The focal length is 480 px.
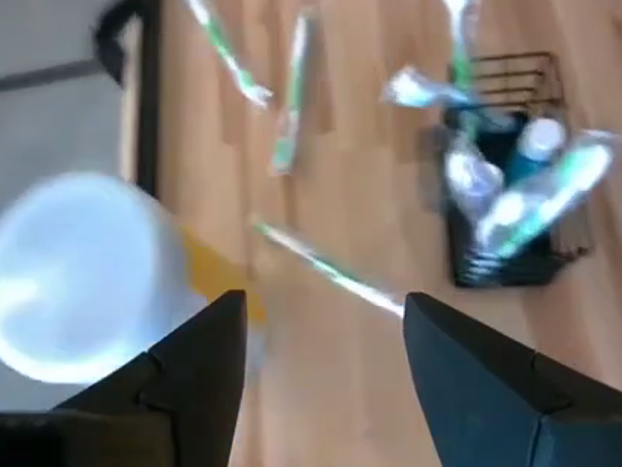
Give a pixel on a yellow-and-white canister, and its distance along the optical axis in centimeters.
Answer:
[70,272], 23.7 centimeters

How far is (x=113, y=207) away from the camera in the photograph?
24.3cm

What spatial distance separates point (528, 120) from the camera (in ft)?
1.373

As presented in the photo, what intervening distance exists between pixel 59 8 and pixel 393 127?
1962 mm

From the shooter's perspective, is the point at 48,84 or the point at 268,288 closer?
the point at 268,288

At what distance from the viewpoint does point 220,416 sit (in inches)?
2.59

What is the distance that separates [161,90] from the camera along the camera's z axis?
20.47 inches

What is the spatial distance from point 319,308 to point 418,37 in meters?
0.290

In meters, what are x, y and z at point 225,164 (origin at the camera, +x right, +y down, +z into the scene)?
(-0.087, -0.069, 0.478)

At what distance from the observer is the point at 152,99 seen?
510 mm

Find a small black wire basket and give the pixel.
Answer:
(532, 271)

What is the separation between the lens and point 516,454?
65 mm

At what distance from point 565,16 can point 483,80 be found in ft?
0.333

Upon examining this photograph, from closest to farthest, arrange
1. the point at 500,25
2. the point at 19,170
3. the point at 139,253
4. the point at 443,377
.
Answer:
the point at 443,377
the point at 139,253
the point at 500,25
the point at 19,170

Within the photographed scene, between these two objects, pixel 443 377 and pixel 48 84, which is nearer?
pixel 443 377

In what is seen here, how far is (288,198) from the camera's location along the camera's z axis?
0.457m

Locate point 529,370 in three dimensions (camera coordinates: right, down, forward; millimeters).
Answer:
(31, 19, 69)

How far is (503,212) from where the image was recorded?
0.250m

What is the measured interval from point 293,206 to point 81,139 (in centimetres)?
145.8
